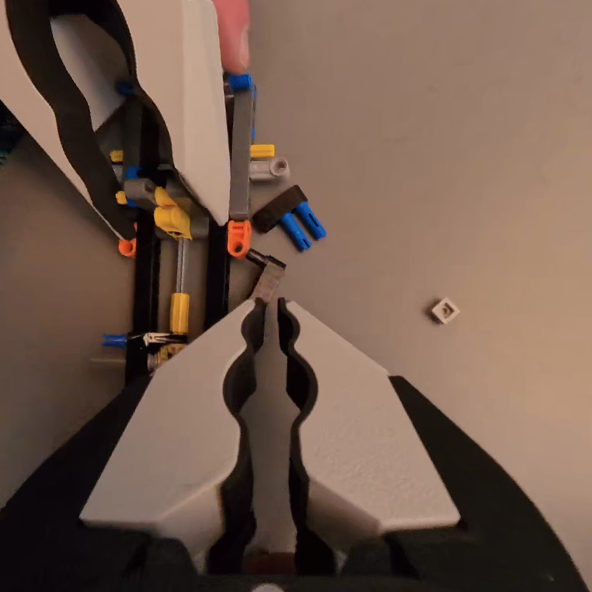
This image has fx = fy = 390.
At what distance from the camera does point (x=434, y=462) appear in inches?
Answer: 2.8 inches
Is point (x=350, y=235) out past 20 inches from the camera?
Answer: No
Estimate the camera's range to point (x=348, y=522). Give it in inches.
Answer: 2.5 inches
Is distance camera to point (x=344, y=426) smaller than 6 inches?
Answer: Yes
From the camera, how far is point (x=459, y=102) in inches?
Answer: 7.0 inches
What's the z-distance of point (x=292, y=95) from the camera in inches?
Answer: 7.1 inches
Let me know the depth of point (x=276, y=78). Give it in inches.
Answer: 7.2 inches
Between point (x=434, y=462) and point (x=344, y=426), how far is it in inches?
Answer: 0.7 inches
